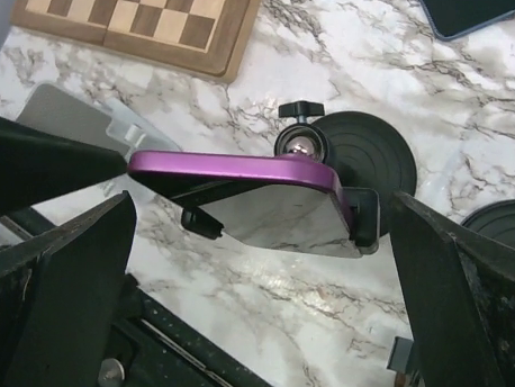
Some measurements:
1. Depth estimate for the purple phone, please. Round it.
6in
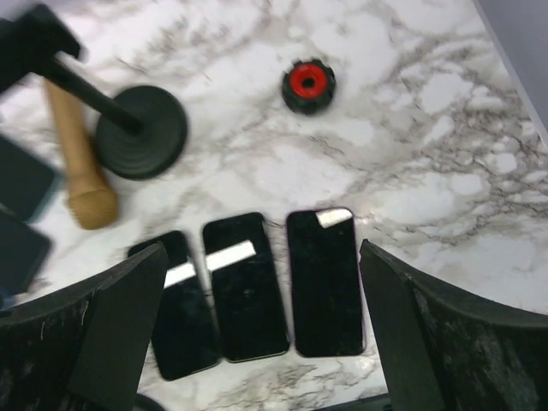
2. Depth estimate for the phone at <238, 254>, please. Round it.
14in
